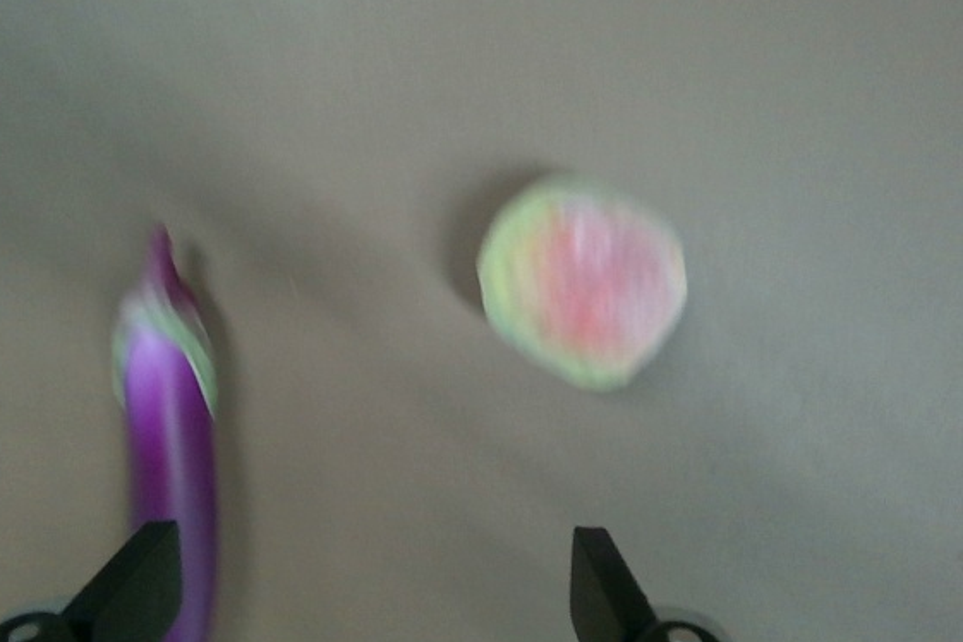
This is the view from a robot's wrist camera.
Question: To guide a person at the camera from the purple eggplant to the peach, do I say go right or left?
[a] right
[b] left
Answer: a

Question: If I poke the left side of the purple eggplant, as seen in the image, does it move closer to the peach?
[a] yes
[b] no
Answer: a

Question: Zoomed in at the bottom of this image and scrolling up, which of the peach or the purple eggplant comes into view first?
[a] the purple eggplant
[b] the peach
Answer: a

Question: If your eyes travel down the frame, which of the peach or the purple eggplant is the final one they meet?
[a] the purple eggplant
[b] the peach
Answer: a

